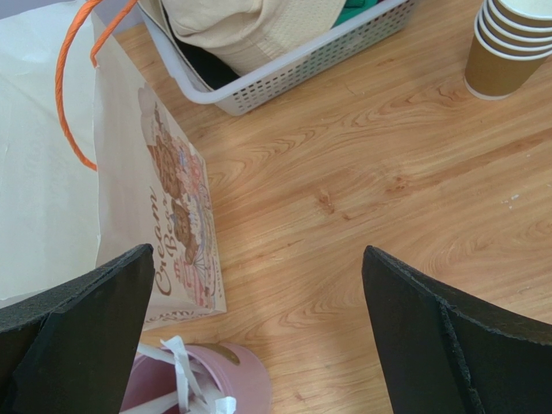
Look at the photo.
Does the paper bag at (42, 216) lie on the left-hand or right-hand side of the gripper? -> left
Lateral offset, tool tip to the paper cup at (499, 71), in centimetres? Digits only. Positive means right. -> +25.8
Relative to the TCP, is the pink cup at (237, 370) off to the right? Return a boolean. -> false
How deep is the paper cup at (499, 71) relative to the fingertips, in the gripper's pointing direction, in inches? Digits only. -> 11.5
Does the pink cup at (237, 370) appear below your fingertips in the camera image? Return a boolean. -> true
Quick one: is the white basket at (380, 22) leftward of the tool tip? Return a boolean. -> false
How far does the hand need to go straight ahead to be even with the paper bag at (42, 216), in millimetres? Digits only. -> 126
